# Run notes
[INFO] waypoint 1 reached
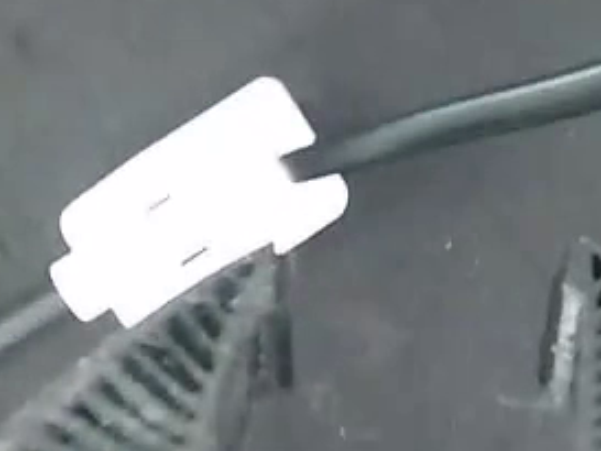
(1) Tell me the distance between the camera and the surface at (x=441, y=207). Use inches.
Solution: approx. 7.9 inches
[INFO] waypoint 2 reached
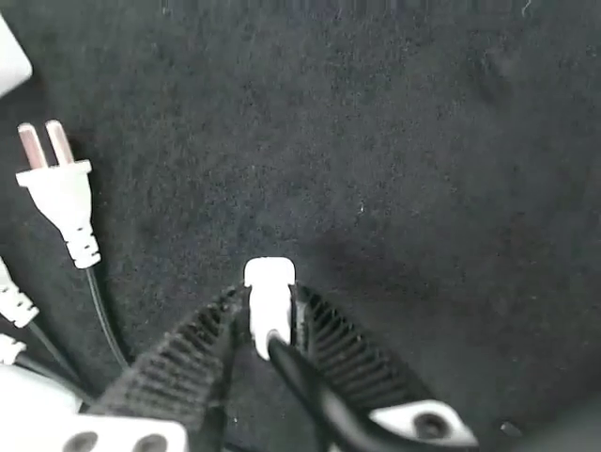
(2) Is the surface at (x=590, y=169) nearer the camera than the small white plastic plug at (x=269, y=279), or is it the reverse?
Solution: the small white plastic plug at (x=269, y=279)
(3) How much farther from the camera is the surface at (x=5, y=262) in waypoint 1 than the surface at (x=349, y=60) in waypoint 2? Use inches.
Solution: 1.2 inches
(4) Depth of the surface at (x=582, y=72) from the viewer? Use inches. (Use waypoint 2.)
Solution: approx. 6.8 inches
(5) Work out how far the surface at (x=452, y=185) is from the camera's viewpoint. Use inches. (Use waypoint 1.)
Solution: approx. 7.8 inches
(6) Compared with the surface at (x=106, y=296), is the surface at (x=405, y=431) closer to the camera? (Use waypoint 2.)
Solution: yes
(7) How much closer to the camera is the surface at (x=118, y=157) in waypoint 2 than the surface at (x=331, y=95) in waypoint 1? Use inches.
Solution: 1.1 inches
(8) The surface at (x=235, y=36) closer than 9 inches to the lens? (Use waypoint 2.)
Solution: yes
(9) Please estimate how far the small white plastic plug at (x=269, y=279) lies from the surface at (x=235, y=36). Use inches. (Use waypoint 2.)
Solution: approx. 3.8 inches
